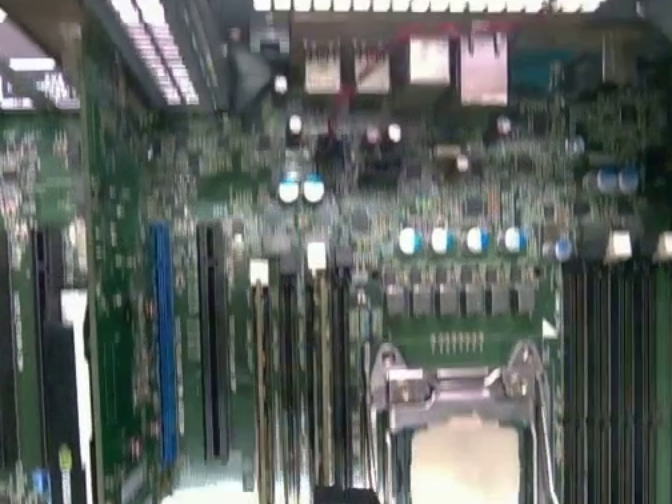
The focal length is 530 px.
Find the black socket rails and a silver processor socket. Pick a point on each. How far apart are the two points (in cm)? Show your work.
Black socket rails: pixel (300, 382), depth: about 20.6 cm
Silver processor socket: pixel (462, 475), depth: about 20.5 cm
Gap in the image plane: about 7.3 cm
Depth gap = 20.6 - 20.5 = 0.1 cm
Distance = sqrt(gap in the image plane^2 + depth gap^2) = sqrt(7.3^2 + 0.1^2) = 7.3 cm
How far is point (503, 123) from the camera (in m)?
0.196
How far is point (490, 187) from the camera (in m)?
0.210
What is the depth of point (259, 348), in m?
0.202
